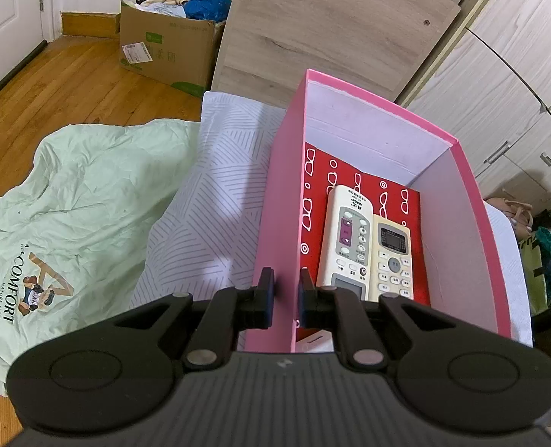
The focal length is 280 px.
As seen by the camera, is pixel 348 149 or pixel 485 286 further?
pixel 348 149

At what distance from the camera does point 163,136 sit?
681 mm

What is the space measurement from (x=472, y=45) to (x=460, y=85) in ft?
0.372

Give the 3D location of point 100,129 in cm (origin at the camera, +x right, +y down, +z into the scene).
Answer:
(-45.0, -23.5, 59.5)

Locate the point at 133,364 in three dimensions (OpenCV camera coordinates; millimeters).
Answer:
(-33, 33, 54)

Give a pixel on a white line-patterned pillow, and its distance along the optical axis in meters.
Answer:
[219, 202], 0.266 meters

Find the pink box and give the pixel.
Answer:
(276, 210)

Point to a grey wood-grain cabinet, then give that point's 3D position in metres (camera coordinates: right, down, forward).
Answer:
[318, 31], at (0.091, -0.414, 0.508)

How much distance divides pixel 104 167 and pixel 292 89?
0.503 m

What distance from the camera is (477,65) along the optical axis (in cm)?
44.9

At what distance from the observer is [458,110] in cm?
57.2

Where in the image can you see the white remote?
(346, 236)

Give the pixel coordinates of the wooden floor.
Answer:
[70, 84]

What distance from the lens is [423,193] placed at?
0.335 meters

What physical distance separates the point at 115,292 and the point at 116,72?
0.751 m

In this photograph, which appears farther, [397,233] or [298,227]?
[397,233]

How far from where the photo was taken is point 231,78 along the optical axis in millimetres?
648

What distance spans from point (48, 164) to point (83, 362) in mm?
669

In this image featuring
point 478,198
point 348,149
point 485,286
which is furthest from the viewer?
point 348,149

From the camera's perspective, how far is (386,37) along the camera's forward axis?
485mm

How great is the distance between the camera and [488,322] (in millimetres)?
196

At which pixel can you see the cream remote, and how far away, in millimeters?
(392, 255), 273 millimeters

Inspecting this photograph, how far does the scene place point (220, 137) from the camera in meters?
0.311
